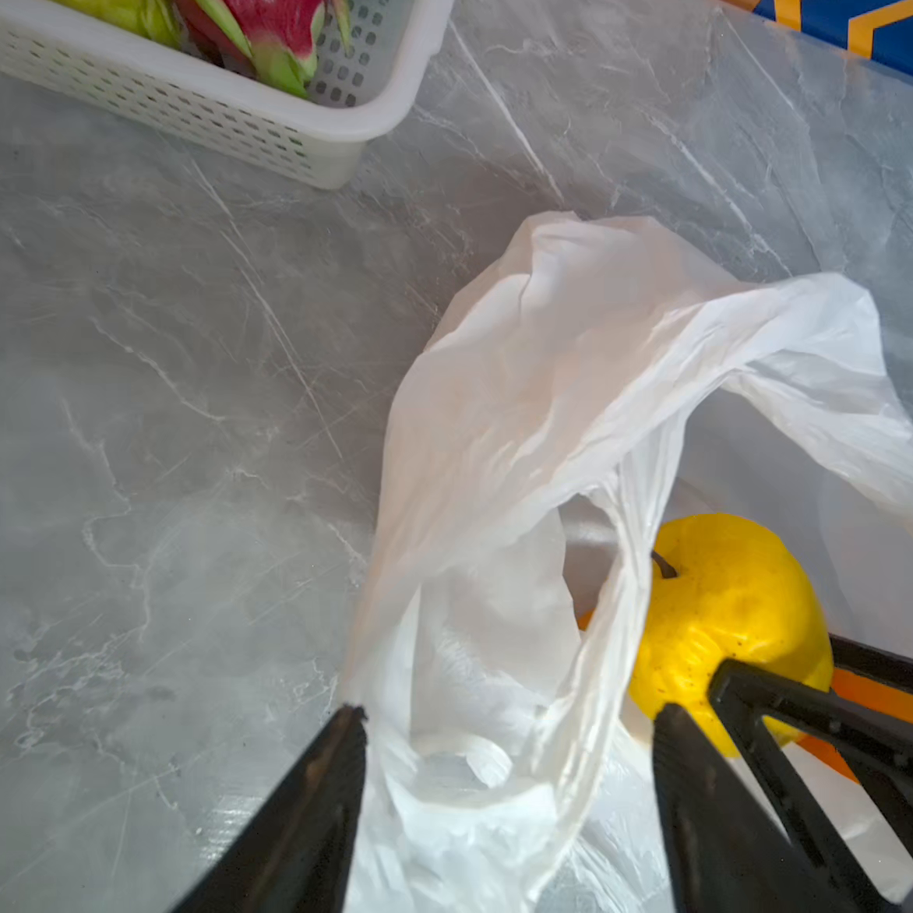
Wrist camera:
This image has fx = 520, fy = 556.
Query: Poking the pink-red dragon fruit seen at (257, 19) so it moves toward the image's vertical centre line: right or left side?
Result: left
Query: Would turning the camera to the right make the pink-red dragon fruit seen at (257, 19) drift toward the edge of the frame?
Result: yes
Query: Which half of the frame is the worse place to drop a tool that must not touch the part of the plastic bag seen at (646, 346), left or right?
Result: right
